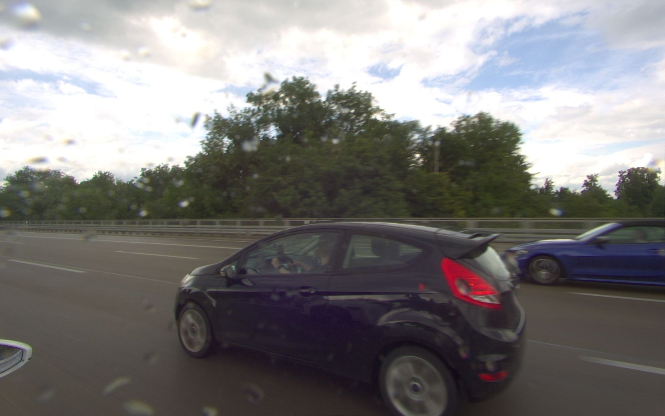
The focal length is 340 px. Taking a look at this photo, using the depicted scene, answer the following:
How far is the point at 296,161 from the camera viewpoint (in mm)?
28519

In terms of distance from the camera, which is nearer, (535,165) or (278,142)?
(278,142)

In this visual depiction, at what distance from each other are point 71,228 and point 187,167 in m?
15.9

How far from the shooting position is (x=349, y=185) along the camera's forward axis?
2639cm

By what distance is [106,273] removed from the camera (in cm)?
952

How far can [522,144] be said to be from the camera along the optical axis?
35.1 m

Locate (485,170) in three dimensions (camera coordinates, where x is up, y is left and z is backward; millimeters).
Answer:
(4464, -16240, -36105)

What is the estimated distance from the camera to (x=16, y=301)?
246 inches

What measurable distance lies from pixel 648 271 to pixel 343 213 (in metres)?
20.6

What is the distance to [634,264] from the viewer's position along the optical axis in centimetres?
669

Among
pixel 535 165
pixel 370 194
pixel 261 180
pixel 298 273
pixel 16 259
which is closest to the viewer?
pixel 298 273

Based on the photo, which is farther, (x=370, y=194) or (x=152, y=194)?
(x=152, y=194)

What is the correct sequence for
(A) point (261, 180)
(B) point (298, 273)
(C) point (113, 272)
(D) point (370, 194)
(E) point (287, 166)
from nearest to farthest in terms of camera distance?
(B) point (298, 273), (C) point (113, 272), (D) point (370, 194), (A) point (261, 180), (E) point (287, 166)

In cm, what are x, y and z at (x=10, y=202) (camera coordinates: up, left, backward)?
(212, 6069, -6408)

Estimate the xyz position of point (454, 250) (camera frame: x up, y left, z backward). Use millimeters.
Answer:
(-251, -875, -2451)

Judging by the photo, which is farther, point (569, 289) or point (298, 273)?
point (569, 289)

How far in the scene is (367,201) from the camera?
77.0 feet

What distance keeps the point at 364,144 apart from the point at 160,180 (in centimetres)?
5482

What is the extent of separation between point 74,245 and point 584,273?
23.6 meters

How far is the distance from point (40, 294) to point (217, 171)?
29474 millimetres

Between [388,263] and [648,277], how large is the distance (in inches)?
240

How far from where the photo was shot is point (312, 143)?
2617 centimetres

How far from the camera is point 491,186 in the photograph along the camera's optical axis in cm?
3365
